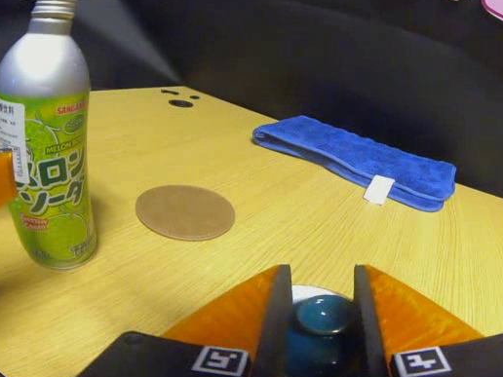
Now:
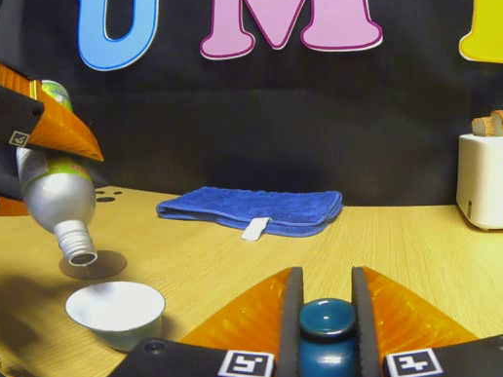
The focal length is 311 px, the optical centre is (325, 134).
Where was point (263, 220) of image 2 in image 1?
[388, 181]
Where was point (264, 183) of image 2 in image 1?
[371, 130]
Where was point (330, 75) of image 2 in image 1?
[494, 46]
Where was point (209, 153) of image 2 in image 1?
[327, 85]
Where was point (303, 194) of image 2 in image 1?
[417, 157]
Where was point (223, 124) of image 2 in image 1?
[359, 59]
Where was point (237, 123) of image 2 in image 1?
[375, 62]
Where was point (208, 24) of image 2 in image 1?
out of view
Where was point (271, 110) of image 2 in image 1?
[420, 61]
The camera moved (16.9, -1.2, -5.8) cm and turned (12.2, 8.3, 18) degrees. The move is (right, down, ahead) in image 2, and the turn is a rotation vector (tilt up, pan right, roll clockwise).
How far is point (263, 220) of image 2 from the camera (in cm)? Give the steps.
Match in image 1: (388, 181)
Lens distortion: too large to triangulate
Depth ≈ 51.2 cm
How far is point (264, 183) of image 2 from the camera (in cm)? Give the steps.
Match in image 1: (371, 130)
Lens distortion: too large to triangulate
Depth ≈ 68.3 cm
